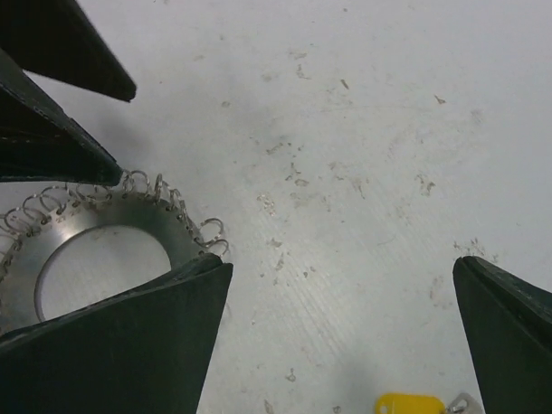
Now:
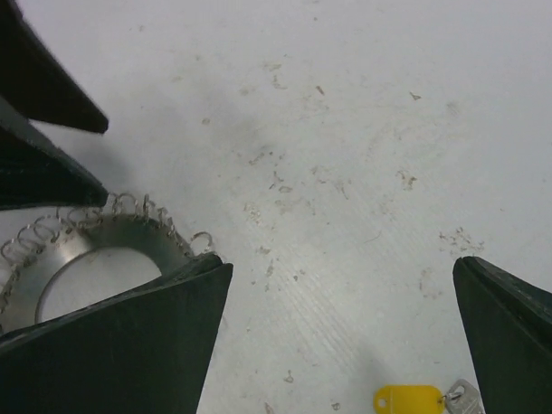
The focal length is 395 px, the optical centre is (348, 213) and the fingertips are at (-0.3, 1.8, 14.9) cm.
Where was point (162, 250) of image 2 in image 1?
[171, 233]
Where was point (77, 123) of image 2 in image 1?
[102, 88]
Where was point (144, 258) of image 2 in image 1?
[151, 239]
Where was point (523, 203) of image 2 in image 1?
[540, 220]
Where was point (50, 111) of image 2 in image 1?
[75, 72]
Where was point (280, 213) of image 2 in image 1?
[294, 207]
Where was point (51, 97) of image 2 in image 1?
[79, 56]
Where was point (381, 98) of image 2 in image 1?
[406, 98]
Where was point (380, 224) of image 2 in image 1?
[395, 227]
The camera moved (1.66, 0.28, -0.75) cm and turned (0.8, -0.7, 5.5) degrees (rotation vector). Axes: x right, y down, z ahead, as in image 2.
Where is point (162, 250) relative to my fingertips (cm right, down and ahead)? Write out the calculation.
Match in image 1: (171, 233)
Lens distortion: small
Corrected for the turn = (171, 233) rotated by (-0.8, 0.7, -5.5) degrees = (180, 255)
Disparity in x = 180 − 162 = 18 px
Pixels from centre = 180 − 348 = -168 px
Depth = (focal length × move right − pixels from centre × move ahead) / disparity = (395 × 1.66 − (-168) × (-0.75)) / 18 = (655.7 − 126) / 18 = 529.7 / 18 = 29.4 cm
Right of the camera ≈ -14.0 cm
Down from the camera ≈ 2.8 cm
From the fingertips = (right, down, depth) − fingertips = (-14.0, 2.8, 29.4) − (-0.3, 1.8, 14.9) = (-13.7, 1.0, 14.5) cm
Between the fingers? no
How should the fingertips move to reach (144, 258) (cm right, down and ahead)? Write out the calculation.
Match in image 1: (151, 239)
Lens distortion: small, but the parallax is too slight for a reliable depth
Depth by eye ≈ 29.5 cm
Right of the camera ≈ -15.4 cm
Down from the camera ≈ 3.4 cm
From the fingertips = (right, down, depth) − fingertips = (-15.4, 3.4, 29.5) − (-0.3, 1.8, 14.9) = (-15.1, 1.6, 14.6) cm
Between the fingers? no
